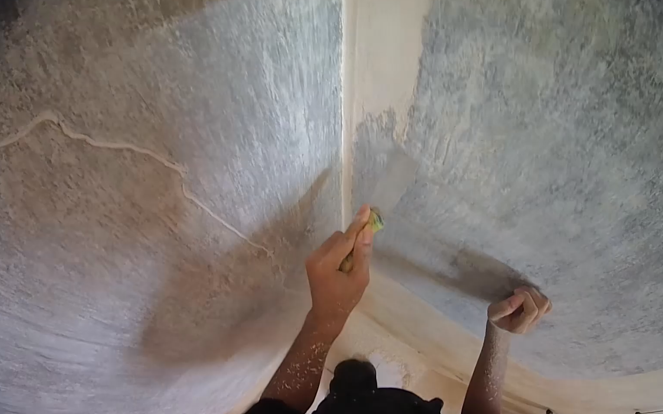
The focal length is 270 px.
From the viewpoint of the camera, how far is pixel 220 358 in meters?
0.437

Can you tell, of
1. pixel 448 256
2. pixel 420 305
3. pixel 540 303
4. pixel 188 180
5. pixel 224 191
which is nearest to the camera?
pixel 188 180

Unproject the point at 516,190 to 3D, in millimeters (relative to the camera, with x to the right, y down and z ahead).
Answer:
(187, -21, 225)

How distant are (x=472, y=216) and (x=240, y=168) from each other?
27.1 cm

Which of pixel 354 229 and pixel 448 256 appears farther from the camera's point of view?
pixel 448 256

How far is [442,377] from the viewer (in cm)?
122.4

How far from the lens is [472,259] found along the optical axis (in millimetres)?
357

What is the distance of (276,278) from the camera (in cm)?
44.6

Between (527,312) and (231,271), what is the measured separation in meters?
0.395

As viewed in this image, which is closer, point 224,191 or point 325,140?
point 224,191

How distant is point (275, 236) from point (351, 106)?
19.7 cm

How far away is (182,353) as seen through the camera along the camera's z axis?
300 millimetres

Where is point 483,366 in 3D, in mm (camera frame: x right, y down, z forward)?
(267, 272, 346)

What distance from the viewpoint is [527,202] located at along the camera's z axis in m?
0.222

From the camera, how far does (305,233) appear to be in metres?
0.441

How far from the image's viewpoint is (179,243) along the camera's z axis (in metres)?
0.213

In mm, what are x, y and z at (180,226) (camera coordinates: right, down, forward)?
(-131, 15, 204)

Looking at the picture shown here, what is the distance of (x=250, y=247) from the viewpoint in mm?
323

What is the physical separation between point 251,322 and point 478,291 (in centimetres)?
43.2

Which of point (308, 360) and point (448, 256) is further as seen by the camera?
point (448, 256)

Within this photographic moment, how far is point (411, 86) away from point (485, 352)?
1.405 ft

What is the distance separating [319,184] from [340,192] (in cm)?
10.2

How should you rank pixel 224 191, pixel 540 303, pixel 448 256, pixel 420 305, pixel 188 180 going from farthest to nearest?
pixel 420 305 > pixel 448 256 > pixel 540 303 > pixel 224 191 > pixel 188 180
